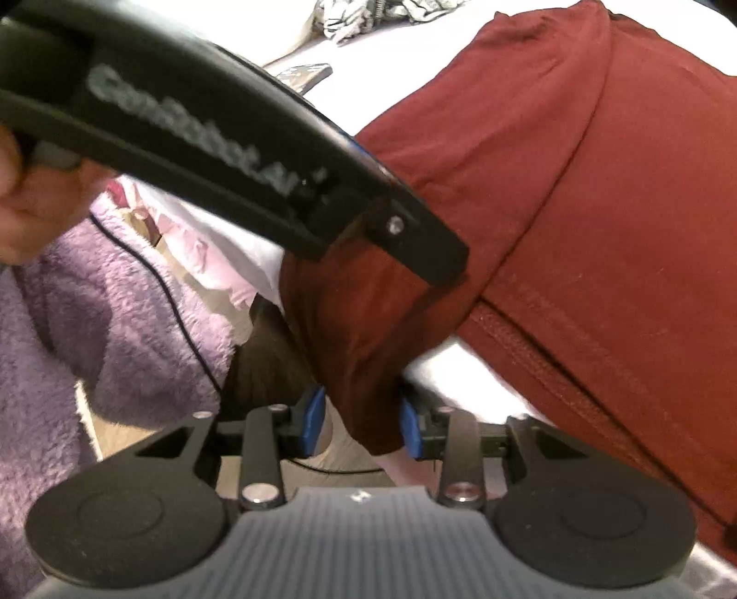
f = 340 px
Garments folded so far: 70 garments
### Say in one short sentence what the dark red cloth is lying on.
The dark red cloth is lying on a white surface.

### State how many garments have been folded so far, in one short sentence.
So far, 70 garments have been folded.

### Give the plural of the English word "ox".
Oxen

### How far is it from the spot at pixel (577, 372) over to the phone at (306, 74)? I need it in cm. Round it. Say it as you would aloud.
thirty-four centimetres

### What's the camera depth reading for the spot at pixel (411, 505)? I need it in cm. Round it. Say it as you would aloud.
five centimetres

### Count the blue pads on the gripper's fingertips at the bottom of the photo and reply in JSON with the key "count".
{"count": 2}

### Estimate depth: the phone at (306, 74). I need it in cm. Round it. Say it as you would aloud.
twenty-eight centimetres

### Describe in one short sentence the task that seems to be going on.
A gripper seems to be folding or handling a garment.

